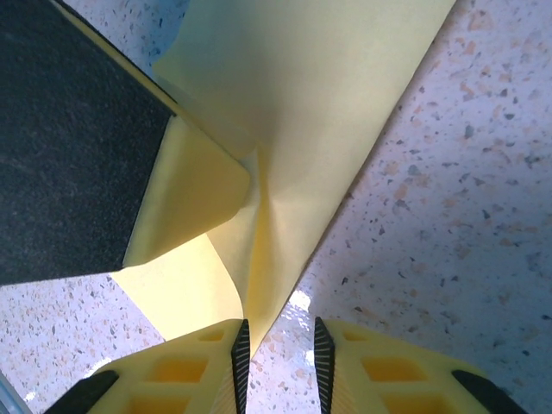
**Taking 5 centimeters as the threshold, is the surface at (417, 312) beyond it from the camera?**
yes

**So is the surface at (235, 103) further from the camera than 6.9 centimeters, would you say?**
yes

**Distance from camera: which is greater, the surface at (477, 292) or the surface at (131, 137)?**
the surface at (477, 292)

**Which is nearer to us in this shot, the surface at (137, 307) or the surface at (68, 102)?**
the surface at (68, 102)

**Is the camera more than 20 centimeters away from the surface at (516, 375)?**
no

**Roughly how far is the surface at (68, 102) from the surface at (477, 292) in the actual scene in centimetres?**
approx. 9.8 centimeters

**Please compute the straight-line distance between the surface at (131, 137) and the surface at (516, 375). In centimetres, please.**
approx. 10.2 centimeters

